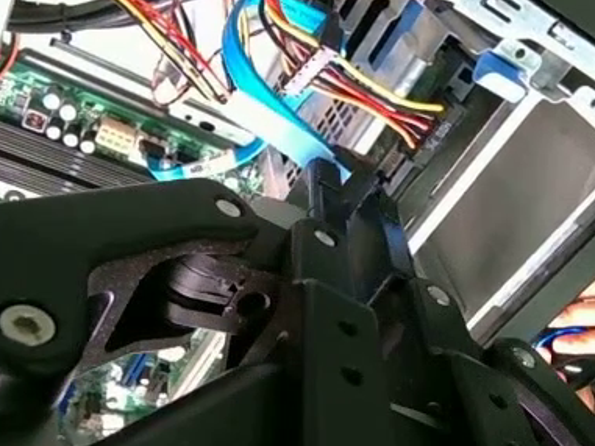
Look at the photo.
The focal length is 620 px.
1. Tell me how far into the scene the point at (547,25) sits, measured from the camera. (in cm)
17.7
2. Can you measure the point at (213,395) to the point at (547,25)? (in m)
0.150
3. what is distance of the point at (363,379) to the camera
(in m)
0.083
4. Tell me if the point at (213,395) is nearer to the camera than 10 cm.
yes
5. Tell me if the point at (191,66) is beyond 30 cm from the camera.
no
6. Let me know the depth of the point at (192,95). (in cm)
33.8
